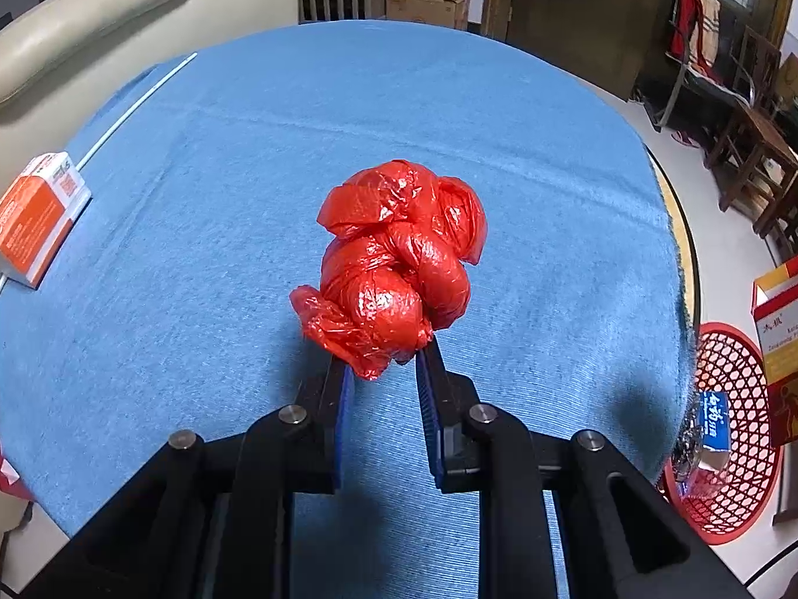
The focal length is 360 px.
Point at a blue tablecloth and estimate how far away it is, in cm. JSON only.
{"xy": [242, 181], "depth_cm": 30.5}
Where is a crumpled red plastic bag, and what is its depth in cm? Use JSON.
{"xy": [397, 262], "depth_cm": 10.3}
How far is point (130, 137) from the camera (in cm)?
36.4
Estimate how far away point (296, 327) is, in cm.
21.9
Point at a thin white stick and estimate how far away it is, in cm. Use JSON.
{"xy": [135, 106], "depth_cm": 40.8}
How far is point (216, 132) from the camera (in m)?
0.358
